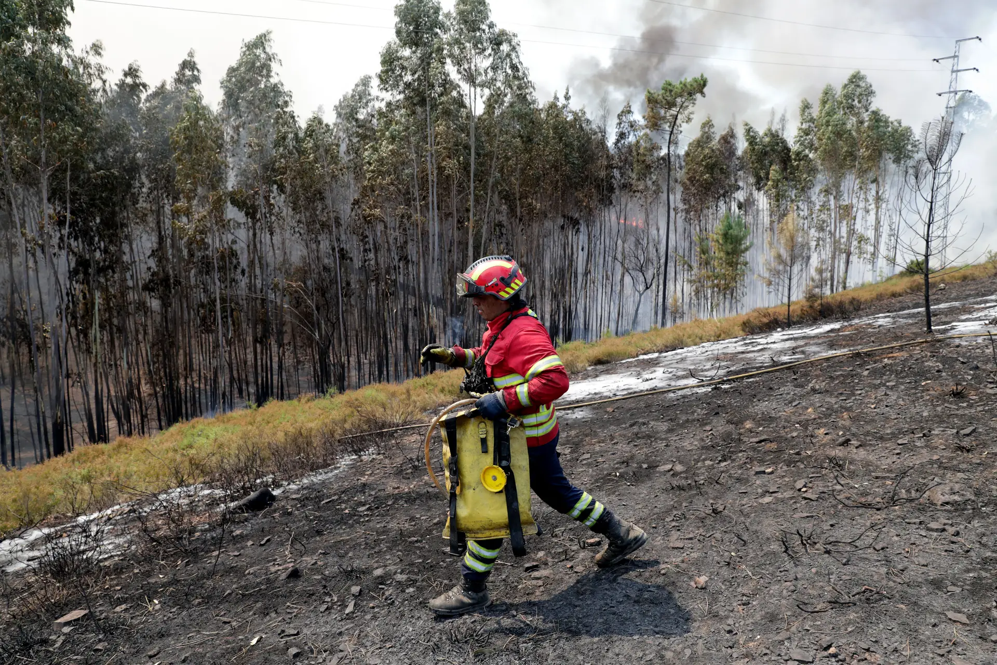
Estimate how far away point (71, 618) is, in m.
3.586
